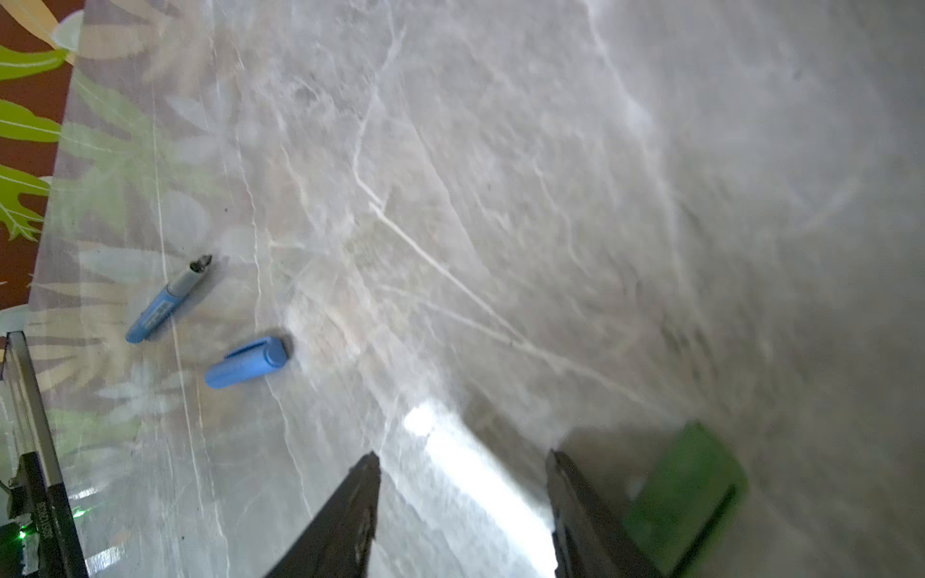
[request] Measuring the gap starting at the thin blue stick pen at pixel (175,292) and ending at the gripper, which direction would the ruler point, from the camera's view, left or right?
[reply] right
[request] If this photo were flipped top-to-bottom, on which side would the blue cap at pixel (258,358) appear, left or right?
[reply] left
